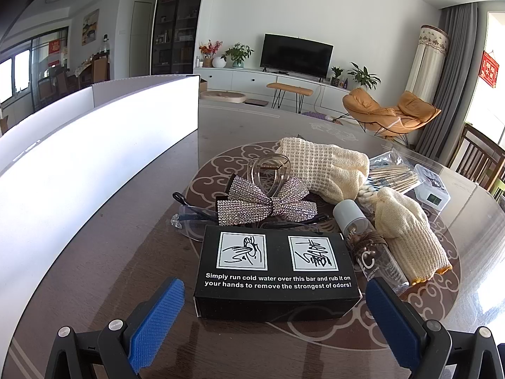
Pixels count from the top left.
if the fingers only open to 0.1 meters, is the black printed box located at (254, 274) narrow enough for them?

Yes.

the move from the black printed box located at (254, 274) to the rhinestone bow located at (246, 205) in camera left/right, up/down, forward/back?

Left 0.009 meters, up 0.043 meters, forward 0.042 meters.

